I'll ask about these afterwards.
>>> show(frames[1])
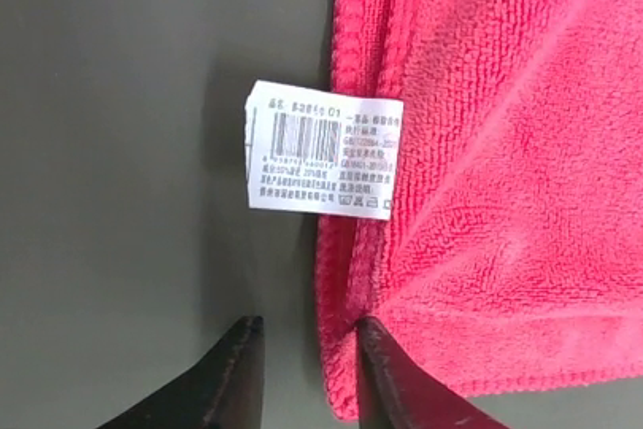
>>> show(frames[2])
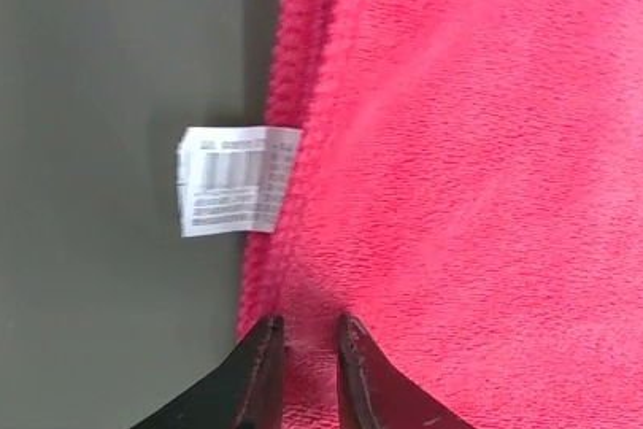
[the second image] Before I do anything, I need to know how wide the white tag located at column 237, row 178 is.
2.5 cm
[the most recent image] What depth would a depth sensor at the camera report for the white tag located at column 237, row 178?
13.4 cm
